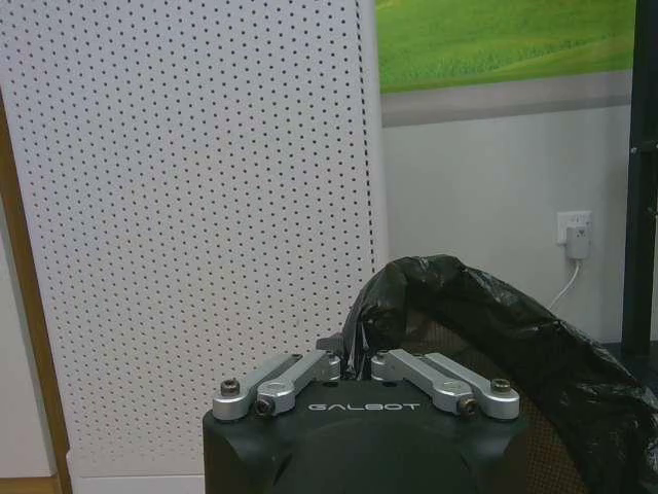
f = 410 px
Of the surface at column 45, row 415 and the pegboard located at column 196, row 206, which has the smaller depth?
The pegboard located at column 196, row 206.
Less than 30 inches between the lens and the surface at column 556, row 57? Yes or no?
No.
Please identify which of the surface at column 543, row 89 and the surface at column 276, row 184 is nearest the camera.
The surface at column 276, row 184.
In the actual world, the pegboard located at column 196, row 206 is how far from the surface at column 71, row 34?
Approximately 11.4 inches.
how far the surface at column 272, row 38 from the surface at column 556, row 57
Approximately 31.6 inches.
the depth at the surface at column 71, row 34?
Approximately 22.0 inches.
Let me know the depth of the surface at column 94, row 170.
Approximately 23.2 inches.
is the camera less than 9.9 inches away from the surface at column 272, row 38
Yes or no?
No.
